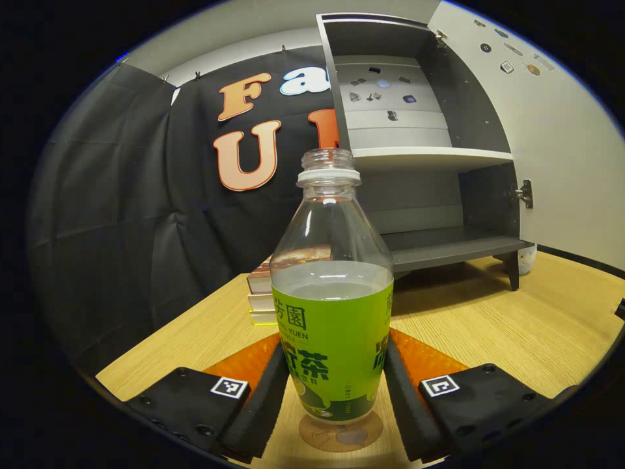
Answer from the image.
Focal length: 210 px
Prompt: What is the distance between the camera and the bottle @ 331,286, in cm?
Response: 8.4

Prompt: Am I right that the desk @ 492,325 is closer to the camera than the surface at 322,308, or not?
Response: no

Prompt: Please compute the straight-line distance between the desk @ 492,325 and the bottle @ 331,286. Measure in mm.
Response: 353

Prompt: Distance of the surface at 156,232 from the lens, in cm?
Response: 71.0

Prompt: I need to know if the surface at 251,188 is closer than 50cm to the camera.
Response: no

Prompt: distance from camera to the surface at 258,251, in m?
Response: 0.841

